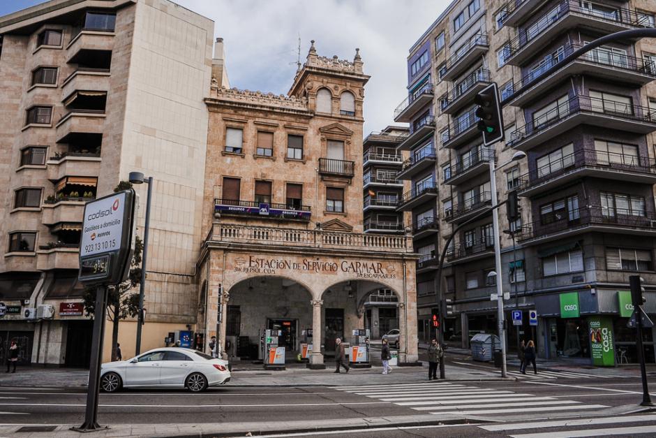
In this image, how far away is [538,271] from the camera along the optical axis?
3462 cm

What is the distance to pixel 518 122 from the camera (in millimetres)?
37344

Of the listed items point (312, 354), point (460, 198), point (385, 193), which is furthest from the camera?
point (385, 193)

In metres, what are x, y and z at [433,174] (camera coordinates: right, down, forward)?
(10.17, -4.26, 49.81)

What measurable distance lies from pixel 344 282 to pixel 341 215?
451 centimetres

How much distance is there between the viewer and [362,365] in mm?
26703

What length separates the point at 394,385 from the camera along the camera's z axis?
64.4 feet

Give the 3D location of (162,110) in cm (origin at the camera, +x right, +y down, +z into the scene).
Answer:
(-1047, -686, 3262)

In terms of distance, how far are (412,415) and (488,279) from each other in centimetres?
2997

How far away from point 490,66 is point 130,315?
107 feet

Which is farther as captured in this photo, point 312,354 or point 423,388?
point 312,354

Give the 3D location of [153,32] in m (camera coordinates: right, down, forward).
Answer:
(-11.31, -12.10, 33.41)

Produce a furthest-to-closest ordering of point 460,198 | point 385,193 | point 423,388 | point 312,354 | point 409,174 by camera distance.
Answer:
1. point 385,193
2. point 409,174
3. point 460,198
4. point 312,354
5. point 423,388

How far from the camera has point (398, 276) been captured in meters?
28.1

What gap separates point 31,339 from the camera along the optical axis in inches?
1244

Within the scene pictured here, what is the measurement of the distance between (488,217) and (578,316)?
39.5 feet

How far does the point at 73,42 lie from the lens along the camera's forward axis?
34750 millimetres

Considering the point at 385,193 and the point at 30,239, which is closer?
the point at 30,239

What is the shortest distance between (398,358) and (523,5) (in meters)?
25.7

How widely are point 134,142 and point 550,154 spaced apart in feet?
87.3

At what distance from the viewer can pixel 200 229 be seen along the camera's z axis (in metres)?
32.1

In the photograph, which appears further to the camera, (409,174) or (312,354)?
(409,174)

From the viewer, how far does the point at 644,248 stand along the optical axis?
3156 centimetres
